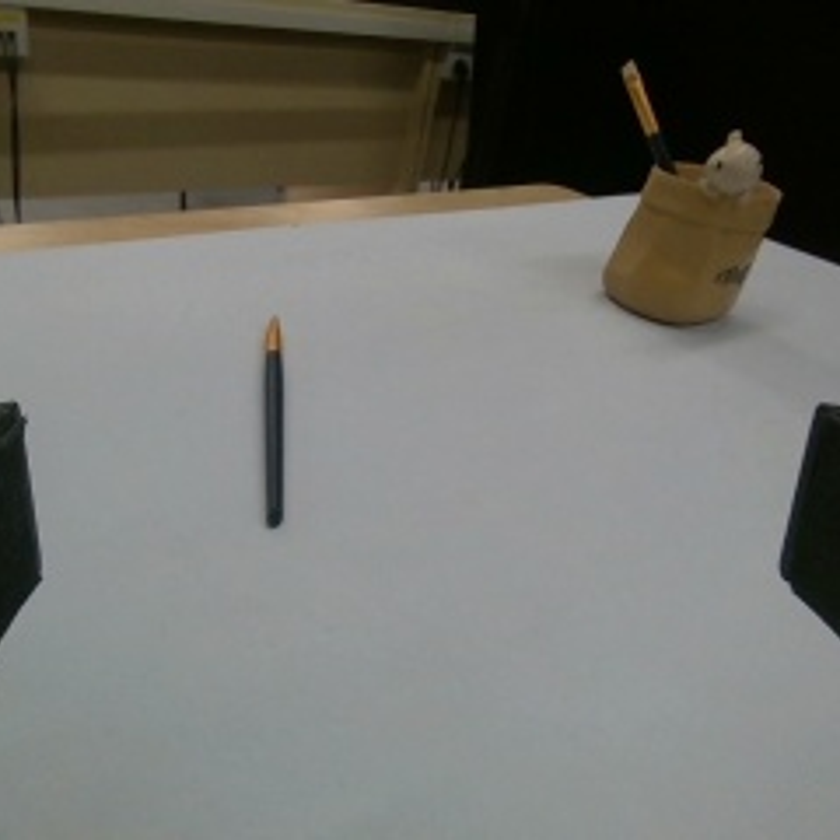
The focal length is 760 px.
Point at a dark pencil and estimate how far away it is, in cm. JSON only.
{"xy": [274, 330], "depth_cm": 35.1}
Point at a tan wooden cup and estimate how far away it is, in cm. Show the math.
Pixel: (680, 257)
Endpoints: (654, 320), (710, 196)
Apparent size = sqrt((710 - 654)^2 + (320 - 196)^2) = 136 px
True size: about 7.2 cm
Depth = focal length * true size / apparent size = 760 * 7.2 / 136 = 40.2 cm
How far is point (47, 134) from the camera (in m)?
1.503
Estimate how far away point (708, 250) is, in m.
0.418
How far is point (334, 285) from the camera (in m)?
0.428
